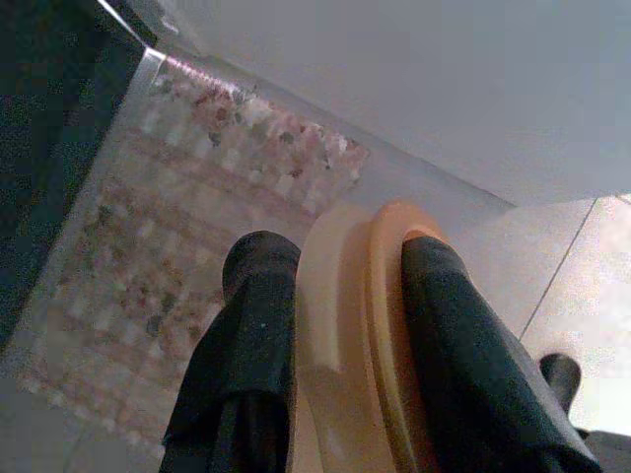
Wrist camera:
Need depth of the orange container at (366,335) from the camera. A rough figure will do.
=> 7 cm.
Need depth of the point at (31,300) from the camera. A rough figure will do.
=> 69 cm.
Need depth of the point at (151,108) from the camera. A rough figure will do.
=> 67 cm.
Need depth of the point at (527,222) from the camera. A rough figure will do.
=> 65 cm.
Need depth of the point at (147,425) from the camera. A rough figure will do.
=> 69 cm.
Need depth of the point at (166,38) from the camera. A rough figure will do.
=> 64 cm.
